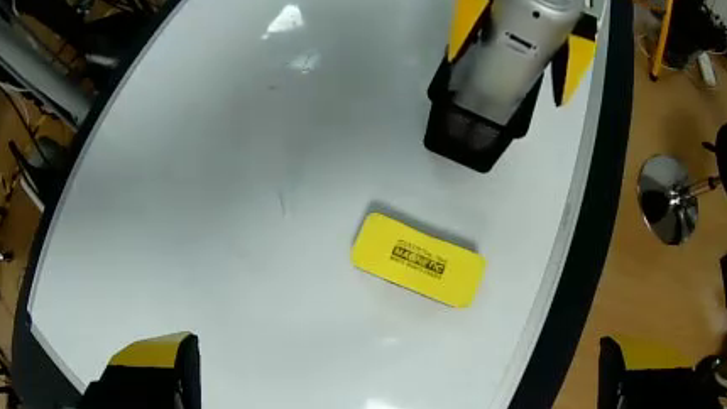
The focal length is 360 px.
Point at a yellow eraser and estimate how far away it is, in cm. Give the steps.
Position in the image: (442, 271)
Endpoints: (359, 236), (477, 285)
Size in the image = √((477 − 359)² + (285 − 236)²) = 128 px
Real size ≈ 10.8 cm
Distance from the camera = focal length × real size ÷ size in the image = 360 × 10.8 ÷ 128 = 30.4 cm
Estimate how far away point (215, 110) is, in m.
0.35
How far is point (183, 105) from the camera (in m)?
0.36
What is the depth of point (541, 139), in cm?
35.4
